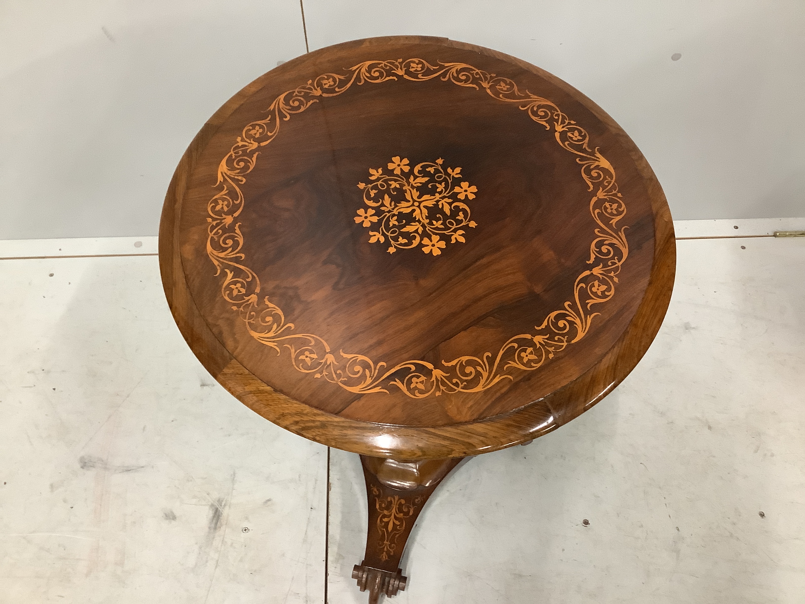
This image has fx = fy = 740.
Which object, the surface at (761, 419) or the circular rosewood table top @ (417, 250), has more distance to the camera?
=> Farther: the surface at (761, 419)
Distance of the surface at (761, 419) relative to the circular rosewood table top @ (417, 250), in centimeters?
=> About 136.0 centimeters, straight-line.
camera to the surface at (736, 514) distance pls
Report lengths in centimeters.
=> 208.0 centimeters or so.
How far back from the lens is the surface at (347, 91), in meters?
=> Approximately 1.682 meters.
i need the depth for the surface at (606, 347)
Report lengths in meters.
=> The depth is 1.400 meters.
